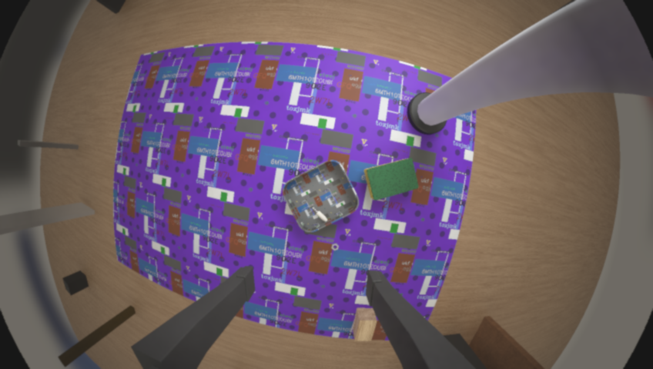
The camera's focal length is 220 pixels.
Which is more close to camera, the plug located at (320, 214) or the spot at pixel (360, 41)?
the plug located at (320, 214)
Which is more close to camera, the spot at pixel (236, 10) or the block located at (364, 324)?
the block located at (364, 324)
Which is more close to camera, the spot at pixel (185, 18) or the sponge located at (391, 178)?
the sponge located at (391, 178)
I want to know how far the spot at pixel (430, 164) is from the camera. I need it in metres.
roughly 0.420 m
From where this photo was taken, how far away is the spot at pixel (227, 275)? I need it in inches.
roughly 17.4 in
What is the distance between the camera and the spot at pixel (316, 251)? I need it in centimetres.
roughly 43.4 cm
